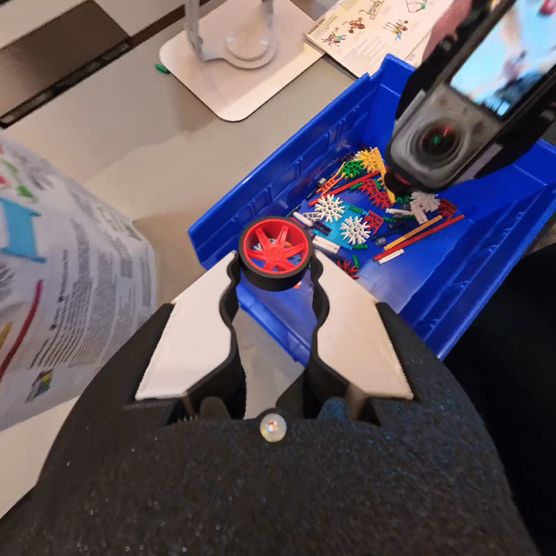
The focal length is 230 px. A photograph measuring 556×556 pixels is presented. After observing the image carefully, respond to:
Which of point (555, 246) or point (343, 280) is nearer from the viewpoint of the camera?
point (343, 280)

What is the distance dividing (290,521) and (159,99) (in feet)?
1.475

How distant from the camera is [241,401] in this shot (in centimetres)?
26.9

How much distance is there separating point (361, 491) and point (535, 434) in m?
0.267

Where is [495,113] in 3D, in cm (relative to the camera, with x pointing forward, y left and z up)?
(11.6, -10.8, 8.2)

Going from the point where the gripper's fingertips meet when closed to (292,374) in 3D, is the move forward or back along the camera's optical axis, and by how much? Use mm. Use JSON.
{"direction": "forward", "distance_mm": 126}

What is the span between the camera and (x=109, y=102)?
326 millimetres

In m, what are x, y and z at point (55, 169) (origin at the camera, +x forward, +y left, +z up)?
(0.193, 0.184, 0.090)

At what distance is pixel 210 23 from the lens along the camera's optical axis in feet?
1.159

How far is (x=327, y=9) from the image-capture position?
0.377 m

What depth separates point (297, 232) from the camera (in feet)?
0.468

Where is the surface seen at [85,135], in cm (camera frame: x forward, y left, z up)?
(31.6, 26.1, 19.4)

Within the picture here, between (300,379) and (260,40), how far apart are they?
0.478 meters

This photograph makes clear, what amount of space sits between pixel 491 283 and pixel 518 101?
12.5cm

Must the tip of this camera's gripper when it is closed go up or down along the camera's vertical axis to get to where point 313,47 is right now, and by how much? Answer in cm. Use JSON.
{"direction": "up", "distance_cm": 34.0}

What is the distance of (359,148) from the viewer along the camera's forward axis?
33.0 centimetres

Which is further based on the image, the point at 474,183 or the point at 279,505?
the point at 474,183

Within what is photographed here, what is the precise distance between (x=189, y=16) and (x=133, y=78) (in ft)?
0.392

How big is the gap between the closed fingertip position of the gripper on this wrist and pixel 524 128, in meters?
0.185

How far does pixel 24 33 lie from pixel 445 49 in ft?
1.805

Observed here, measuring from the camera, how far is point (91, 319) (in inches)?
6.80

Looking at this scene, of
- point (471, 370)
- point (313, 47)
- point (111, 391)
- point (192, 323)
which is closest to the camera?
point (111, 391)

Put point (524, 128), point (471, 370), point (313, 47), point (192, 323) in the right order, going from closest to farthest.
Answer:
point (192, 323)
point (524, 128)
point (471, 370)
point (313, 47)

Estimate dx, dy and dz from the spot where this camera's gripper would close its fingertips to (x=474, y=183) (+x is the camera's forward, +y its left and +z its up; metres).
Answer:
(0.115, -0.225, 0.093)

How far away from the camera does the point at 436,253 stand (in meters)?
0.291

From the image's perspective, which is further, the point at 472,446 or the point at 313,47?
the point at 313,47

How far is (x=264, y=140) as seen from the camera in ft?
1.084
